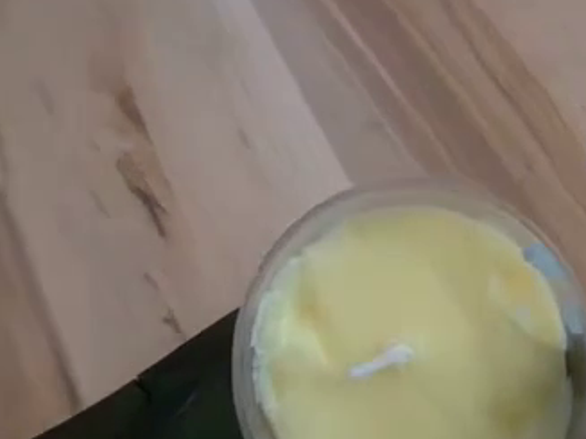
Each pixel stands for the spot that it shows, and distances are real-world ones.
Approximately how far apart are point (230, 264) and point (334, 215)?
0.243 feet

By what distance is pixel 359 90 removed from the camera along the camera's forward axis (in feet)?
0.51

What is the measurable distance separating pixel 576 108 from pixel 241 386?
10.5cm

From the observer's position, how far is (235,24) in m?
0.17

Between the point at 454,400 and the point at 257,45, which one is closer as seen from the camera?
the point at 454,400

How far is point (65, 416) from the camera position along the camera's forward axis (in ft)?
0.52

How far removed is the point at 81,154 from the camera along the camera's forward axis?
0.592 ft

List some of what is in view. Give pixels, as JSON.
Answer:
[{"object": "yellow candle glass", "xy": [413, 366]}]

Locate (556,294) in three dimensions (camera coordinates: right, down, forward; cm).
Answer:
(3.6, 1.0, 7.6)

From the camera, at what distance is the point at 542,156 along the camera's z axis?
0.14 m

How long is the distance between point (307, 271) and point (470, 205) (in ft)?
0.08

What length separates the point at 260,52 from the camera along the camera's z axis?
0.556 ft

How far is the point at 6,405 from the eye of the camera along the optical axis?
0.17 m

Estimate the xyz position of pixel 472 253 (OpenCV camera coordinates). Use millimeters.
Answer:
(26, 5, 80)

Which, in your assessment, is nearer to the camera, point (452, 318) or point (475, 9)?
point (452, 318)

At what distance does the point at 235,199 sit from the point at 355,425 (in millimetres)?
89

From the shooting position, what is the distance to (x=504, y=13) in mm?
148

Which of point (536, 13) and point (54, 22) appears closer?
point (536, 13)
